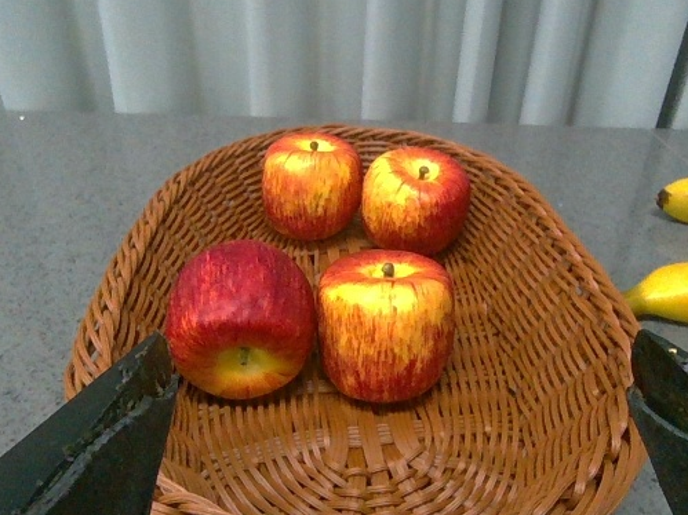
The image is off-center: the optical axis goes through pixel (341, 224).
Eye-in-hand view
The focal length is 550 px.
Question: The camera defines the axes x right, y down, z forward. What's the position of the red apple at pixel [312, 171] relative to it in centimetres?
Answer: (-1.8, -3.4, 35.6)

